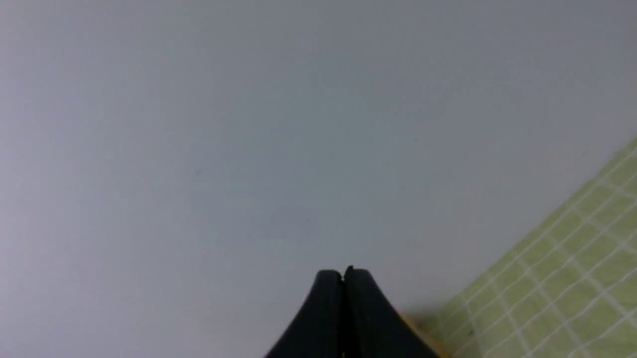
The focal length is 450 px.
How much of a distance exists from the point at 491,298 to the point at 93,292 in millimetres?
608

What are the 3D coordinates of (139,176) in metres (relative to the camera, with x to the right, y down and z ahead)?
(-0.271, -0.015, 0.651)

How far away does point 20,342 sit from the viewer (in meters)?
0.787

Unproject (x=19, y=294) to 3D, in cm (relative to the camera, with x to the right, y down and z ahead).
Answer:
(-51.3, 17.8, 75.0)

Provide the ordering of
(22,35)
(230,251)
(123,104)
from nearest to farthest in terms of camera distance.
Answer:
1. (22,35)
2. (123,104)
3. (230,251)

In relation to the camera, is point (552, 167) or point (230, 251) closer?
point (552, 167)

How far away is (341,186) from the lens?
62.2cm

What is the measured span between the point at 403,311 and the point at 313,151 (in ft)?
0.904

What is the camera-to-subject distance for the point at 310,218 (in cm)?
64.3

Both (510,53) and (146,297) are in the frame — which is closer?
(510,53)

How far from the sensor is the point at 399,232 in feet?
2.080

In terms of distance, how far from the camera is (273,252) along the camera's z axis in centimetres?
66.8

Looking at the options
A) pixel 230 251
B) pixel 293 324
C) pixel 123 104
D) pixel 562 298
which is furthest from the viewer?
pixel 230 251

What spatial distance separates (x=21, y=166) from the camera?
65.8 centimetres

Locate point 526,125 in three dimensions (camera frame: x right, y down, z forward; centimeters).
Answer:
(24.8, -7.7, 56.8)

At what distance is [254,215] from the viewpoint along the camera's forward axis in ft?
2.136

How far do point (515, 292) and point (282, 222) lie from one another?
320 millimetres

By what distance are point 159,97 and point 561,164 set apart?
52.9 cm

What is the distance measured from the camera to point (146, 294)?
0.720 meters

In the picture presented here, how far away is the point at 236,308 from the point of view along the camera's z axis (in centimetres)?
70.9

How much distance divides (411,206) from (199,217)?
306 mm

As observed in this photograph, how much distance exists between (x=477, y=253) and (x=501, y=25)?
30.0 cm

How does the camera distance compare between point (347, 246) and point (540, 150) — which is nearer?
point (540, 150)
